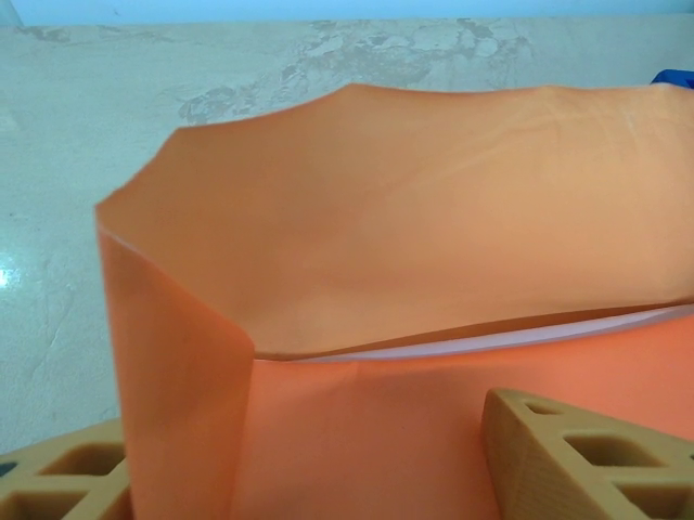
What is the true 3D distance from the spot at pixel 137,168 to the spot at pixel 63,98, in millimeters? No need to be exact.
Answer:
115
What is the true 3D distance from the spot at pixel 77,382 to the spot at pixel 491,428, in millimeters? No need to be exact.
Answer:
232
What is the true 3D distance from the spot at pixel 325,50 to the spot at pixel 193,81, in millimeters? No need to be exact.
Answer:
139
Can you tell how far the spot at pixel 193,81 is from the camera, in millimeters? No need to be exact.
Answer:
389
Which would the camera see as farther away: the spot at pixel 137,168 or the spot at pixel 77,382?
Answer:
spot at pixel 137,168
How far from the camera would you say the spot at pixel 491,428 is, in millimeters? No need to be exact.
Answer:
89
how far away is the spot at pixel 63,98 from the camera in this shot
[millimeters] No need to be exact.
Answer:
362
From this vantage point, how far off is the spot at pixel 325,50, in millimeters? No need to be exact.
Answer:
435
